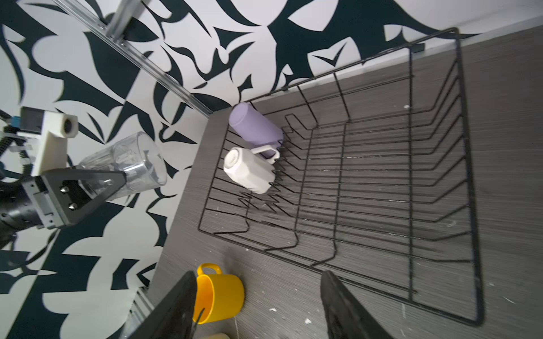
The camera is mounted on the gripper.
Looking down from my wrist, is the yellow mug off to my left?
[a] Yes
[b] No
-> [a]
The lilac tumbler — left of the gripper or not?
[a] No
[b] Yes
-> [b]
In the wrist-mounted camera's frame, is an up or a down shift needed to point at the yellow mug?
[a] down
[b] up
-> [a]
